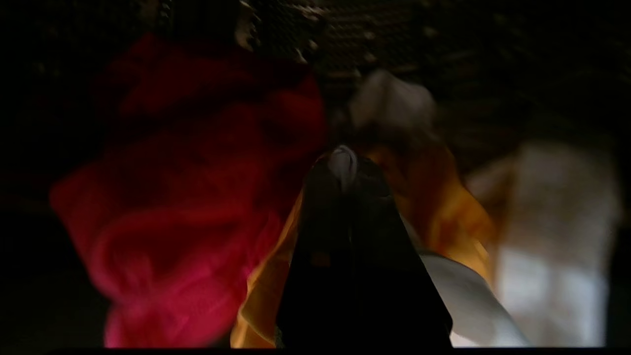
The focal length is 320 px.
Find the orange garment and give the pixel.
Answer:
(444, 206)

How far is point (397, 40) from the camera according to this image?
1.167ft

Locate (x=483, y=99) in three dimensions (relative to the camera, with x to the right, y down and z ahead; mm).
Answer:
(167, -79, 314)

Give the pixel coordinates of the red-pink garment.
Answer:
(188, 197)

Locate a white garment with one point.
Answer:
[557, 246]

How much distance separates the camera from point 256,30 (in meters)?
0.374

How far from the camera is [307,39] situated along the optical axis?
372 millimetres

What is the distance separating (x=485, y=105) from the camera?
31.1 centimetres

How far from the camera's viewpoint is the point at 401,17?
1.158ft

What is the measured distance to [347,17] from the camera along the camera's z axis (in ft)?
1.191

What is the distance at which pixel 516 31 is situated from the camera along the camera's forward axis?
0.304 metres

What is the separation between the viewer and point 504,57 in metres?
0.310

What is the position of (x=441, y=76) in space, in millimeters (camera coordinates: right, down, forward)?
(134, -110, 339)
